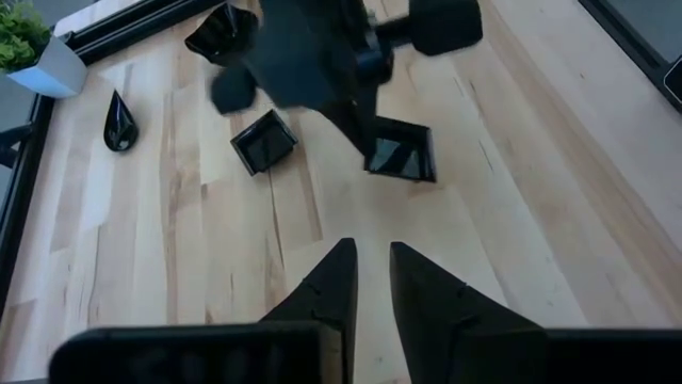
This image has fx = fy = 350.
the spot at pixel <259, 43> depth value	7 inches
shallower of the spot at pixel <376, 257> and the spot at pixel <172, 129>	the spot at pixel <376, 257>
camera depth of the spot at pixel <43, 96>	22 inches
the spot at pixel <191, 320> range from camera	13 inches
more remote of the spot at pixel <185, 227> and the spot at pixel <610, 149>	the spot at pixel <185, 227>
